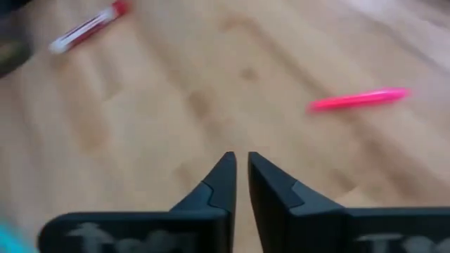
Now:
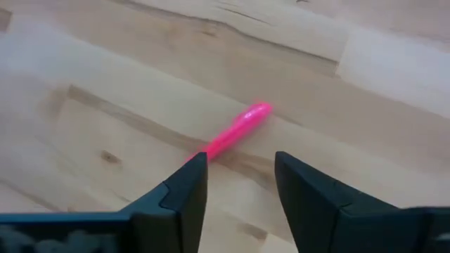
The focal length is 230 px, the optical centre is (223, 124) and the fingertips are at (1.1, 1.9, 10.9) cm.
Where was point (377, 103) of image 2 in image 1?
out of view
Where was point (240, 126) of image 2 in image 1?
[370, 95]
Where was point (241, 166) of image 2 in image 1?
[358, 127]
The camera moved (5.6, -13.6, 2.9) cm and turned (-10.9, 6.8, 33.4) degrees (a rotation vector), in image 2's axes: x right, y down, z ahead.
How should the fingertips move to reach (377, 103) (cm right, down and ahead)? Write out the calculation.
Same point in image 1: out of view, so can't triangulate
Depth ≈ 17.3 cm
Right of the camera ≈ 11.8 cm
Down from the camera ≈ -1.6 cm
Offset = (right, down, depth) - fingertips = (11.8, -1.6, 17.3) - (1.1, 1.9, 10.9) = (10.7, -3.5, 6.4) cm
Between the fingers? no
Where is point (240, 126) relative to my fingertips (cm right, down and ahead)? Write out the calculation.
Same point in image 1: (370, 95)
Lens distortion: small
With the camera's turn undone = (370, 95) rotated by (10.9, -6.8, -33.4) degrees = (292, -17)
Disparity in y = -17 - 126 = -143 px
Pixels from centre = -17 - 124 = -141 px
Depth = (focal length × move down - pixels from centre × move ahead) / disparity = (230 × (-13.6) - (-141) × 2.9) / (-143) = (-3128 - (-408.9)) / (-143) = -2719.1 / (-143) = 19.0 cm
Right of the camera = (x - centre x) × depth / focal length = (240 - 223) × 19.0 / 230 = 1.4 cm
Down from the camera = (y - centre y) × depth / focal length = (126 - 124) × 19.0 / 230 = 0.2 cm
Offset = (right, down, depth) - fingertips = (1.4, 0.2, 19.0) - (1.1, 1.9, 10.9) = (0.3, -1.7, 8.1) cm
Between the fingers? no
